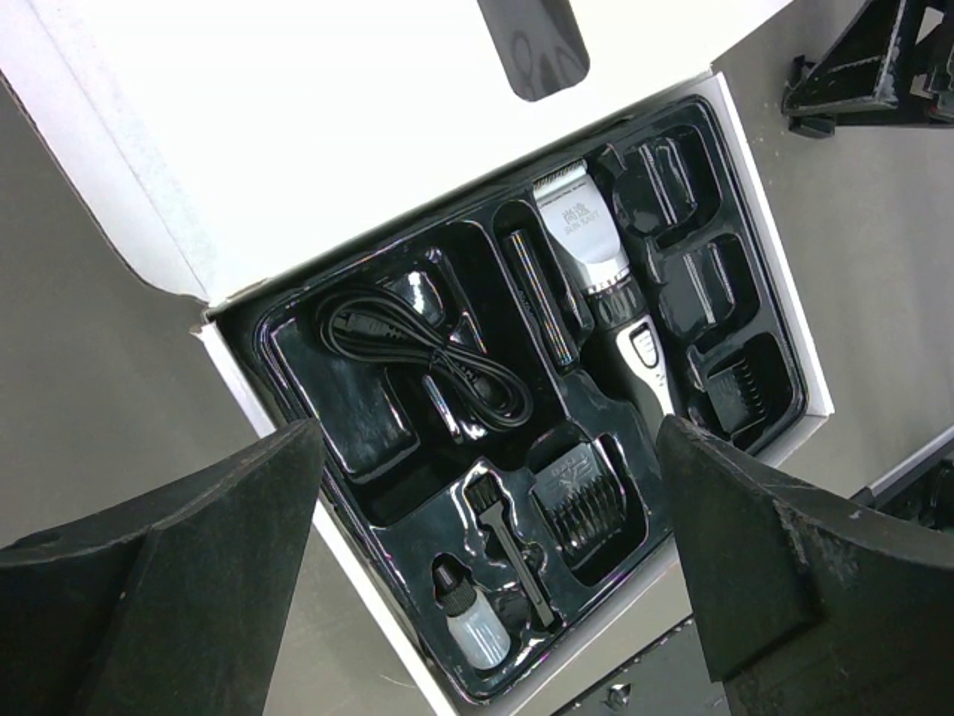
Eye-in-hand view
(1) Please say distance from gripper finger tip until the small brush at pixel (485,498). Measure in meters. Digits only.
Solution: 0.109
